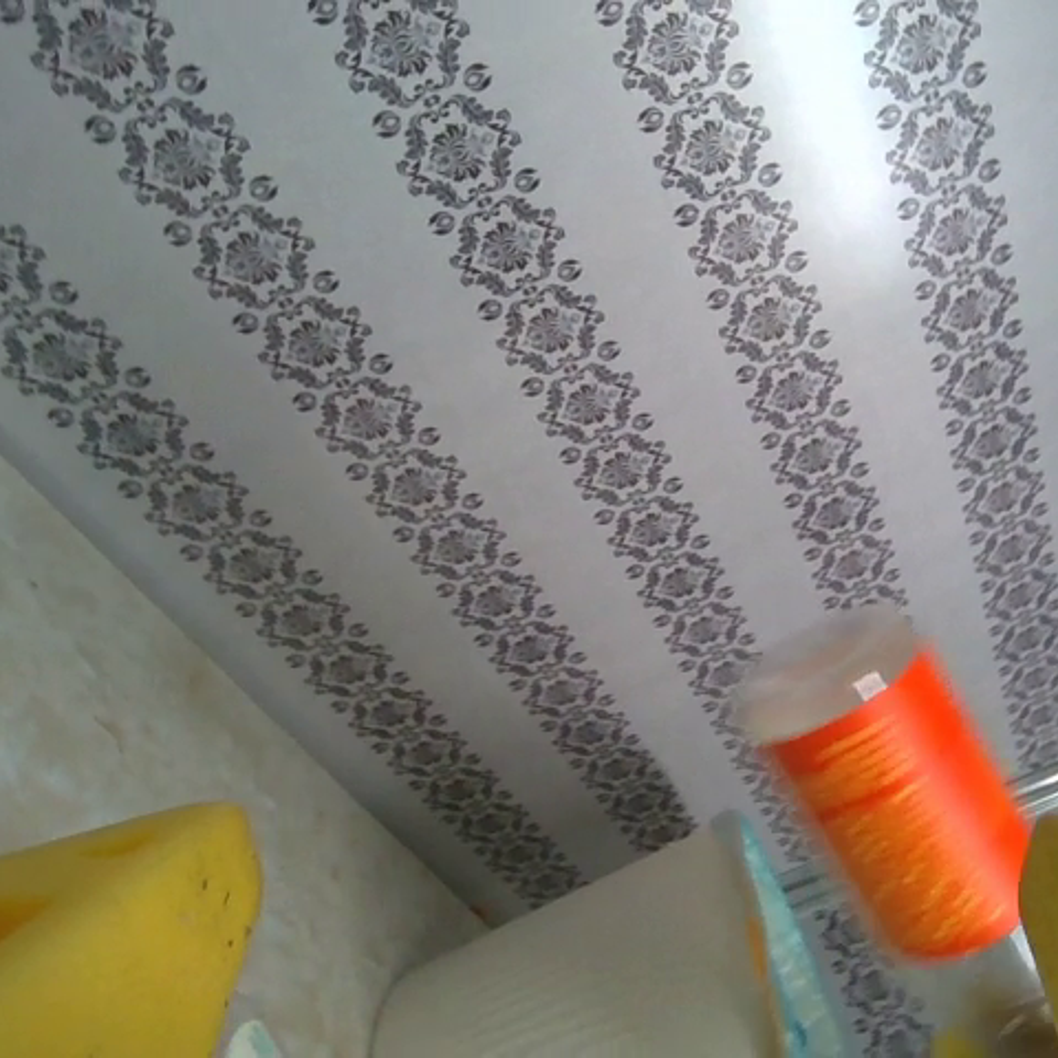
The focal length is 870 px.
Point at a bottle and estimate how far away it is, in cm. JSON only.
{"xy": [851, 706], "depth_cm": 22.3}
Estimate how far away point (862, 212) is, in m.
0.55
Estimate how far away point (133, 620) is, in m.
0.58
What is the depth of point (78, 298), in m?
0.49
